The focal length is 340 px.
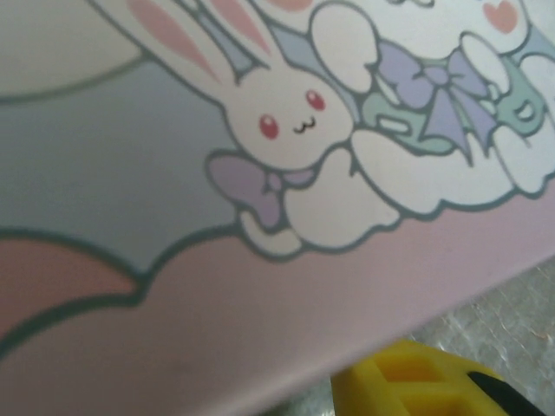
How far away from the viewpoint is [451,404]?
0.189ft

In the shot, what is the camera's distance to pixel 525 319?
0.505 feet

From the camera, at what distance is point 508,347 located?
145 mm

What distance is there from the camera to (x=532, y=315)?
0.157m

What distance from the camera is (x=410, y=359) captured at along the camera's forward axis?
0.070 meters

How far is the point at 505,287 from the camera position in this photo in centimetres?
15.4

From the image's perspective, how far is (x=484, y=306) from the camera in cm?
14.5
